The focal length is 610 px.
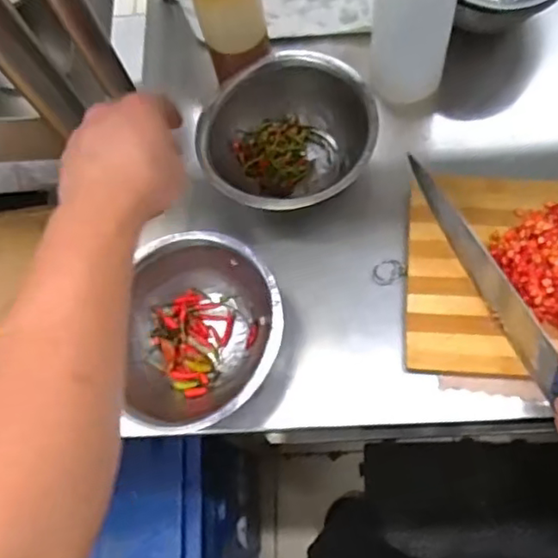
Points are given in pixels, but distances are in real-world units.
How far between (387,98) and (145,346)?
0.379 metres

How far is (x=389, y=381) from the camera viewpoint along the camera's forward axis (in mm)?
581

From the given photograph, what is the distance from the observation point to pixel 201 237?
563mm

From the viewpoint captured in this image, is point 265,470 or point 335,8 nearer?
point 335,8

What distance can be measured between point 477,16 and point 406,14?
10.9cm

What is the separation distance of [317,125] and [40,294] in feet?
1.331

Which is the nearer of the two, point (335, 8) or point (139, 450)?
point (335, 8)

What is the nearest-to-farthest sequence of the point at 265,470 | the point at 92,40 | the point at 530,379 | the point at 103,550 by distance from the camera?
the point at 92,40 < the point at 530,379 < the point at 103,550 < the point at 265,470

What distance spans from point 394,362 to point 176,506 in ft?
1.379

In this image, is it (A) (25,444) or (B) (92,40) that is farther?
(B) (92,40)

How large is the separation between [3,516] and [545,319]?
0.457 meters

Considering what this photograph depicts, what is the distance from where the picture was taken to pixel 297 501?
1317 mm

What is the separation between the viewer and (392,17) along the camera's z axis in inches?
22.40

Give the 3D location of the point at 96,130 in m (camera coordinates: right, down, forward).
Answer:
(-0.119, -0.098, 0.422)

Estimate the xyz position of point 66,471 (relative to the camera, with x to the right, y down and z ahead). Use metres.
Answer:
(-0.101, 0.093, 0.303)

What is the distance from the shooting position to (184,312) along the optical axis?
2.001ft

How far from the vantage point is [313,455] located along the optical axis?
4.372 ft

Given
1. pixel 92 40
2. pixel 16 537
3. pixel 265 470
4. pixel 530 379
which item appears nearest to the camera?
pixel 16 537

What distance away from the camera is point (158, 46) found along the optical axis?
0.755 metres

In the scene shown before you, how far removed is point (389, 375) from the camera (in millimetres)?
582

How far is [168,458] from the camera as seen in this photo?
0.848 meters

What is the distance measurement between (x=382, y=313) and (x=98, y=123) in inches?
12.32

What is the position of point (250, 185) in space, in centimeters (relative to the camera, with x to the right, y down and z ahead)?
(-2.9, -9.9, 65.7)
